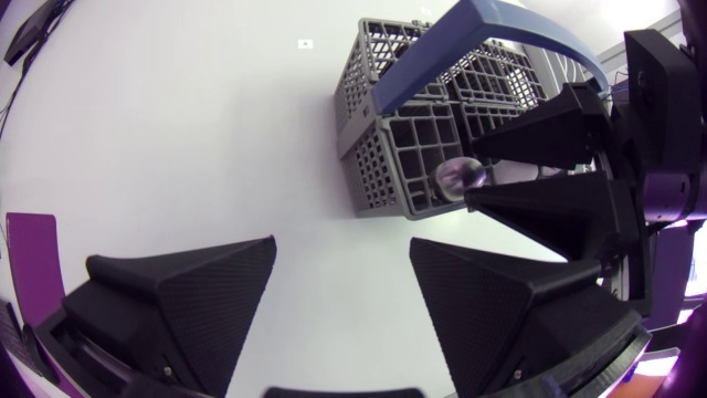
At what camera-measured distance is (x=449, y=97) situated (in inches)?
6.41

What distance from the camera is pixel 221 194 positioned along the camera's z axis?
0.228 m

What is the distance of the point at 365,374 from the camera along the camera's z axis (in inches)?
8.91

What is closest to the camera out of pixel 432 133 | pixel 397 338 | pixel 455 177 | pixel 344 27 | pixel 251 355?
pixel 455 177

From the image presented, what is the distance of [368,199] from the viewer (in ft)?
0.652

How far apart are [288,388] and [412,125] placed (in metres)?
0.292

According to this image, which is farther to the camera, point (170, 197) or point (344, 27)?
point (344, 27)

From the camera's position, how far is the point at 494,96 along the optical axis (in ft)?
0.578

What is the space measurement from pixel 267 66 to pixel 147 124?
15.8cm

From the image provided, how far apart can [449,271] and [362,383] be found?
0.260m

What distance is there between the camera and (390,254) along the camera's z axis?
25.7 centimetres

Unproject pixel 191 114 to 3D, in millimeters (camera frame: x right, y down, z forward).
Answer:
(-166, -72, 232)

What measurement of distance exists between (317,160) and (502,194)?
18.6cm

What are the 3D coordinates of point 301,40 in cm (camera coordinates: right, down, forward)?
(-5.3, -17.6, 27.7)

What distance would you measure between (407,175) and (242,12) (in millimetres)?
309

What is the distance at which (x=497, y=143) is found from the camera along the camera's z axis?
0.140 m

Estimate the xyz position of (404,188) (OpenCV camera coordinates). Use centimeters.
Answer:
(3.6, 0.5, 14.2)

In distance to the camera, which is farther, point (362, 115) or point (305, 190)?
point (305, 190)

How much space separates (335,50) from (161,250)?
30.6 cm

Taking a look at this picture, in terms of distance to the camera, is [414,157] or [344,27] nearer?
[414,157]

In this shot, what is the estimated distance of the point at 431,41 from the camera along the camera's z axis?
0.092 meters

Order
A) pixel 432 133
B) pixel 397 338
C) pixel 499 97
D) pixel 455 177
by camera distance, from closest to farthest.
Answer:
pixel 455 177
pixel 432 133
pixel 499 97
pixel 397 338

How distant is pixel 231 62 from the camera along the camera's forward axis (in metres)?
0.252
